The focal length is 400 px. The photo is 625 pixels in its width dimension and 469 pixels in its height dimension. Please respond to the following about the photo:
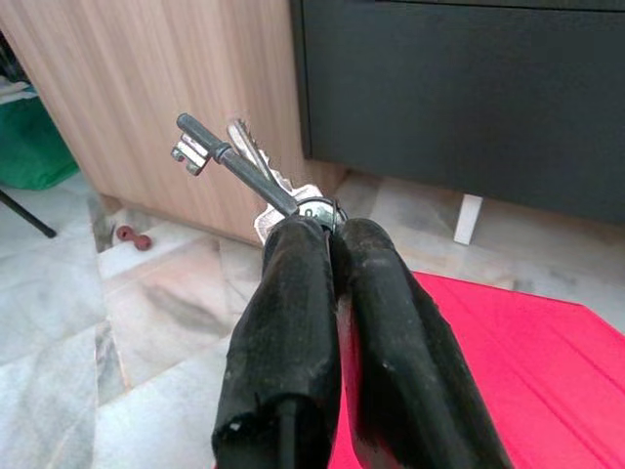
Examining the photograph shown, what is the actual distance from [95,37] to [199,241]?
1.625 feet

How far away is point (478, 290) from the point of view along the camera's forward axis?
305 mm

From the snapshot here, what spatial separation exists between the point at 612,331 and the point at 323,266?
309mm

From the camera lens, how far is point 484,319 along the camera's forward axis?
11.19 inches

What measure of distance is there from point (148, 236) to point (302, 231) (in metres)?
1.027

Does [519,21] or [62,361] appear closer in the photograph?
[519,21]

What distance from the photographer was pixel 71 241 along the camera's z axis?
1022 millimetres

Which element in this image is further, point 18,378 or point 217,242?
point 217,242

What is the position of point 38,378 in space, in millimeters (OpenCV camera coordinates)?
(-528, 285, 754)

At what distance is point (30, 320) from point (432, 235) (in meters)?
0.928

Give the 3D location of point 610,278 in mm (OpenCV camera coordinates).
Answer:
(647, 103, 840)

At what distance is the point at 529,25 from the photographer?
520 millimetres

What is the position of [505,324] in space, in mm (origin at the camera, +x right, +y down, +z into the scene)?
(140, 67, 281)

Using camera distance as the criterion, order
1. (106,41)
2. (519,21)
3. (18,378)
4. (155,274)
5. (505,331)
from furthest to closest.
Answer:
1. (155,274)
2. (18,378)
3. (106,41)
4. (519,21)
5. (505,331)

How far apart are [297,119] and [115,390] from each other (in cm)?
62.0

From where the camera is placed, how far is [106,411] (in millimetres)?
699

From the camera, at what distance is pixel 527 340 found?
271mm

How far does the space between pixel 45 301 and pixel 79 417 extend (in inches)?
12.60

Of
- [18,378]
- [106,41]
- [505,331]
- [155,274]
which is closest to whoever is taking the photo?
[505,331]

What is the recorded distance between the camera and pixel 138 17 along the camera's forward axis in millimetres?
586

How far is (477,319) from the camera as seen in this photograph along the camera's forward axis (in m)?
0.283

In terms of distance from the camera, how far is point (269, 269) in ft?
0.228
